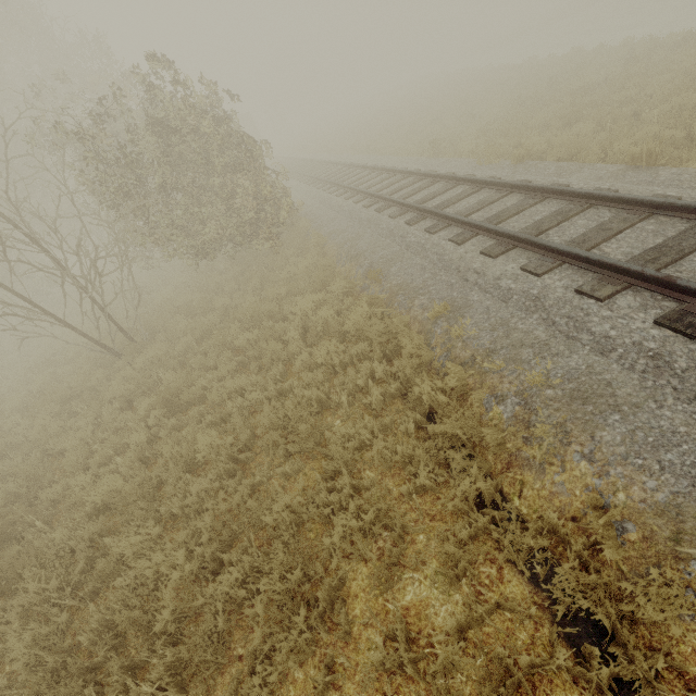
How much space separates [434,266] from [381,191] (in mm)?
6077

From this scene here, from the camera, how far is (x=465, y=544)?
343cm

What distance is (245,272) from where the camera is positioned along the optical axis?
10.8 m

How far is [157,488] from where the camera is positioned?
17.9 feet

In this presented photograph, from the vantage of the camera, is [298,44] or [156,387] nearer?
[156,387]

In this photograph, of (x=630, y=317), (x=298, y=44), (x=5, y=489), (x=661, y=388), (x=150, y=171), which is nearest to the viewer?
(x=661, y=388)

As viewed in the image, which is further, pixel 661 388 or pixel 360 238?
pixel 360 238

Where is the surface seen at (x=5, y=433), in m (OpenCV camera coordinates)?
(-8.25, 2.06, 8.39)

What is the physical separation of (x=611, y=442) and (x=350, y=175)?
1472cm

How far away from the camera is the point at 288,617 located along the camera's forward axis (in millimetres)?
3381

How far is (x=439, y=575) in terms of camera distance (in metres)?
3.31

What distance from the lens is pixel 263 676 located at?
2928 millimetres

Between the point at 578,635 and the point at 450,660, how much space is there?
1.02 meters

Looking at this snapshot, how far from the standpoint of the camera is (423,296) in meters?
6.10

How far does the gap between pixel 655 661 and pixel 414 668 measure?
1.66m

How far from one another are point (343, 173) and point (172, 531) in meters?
15.9

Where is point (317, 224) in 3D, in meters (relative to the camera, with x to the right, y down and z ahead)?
(-1.08, -4.28, 12.08)

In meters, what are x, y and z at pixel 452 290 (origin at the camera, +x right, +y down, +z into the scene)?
(1.76, -0.96, 5.85)

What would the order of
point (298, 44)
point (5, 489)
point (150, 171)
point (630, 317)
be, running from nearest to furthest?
point (630, 317) < point (5, 489) < point (150, 171) < point (298, 44)

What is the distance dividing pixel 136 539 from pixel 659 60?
815 inches

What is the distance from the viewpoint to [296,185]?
744 inches

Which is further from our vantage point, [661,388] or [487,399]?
[487,399]

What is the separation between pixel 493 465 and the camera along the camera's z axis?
389 centimetres
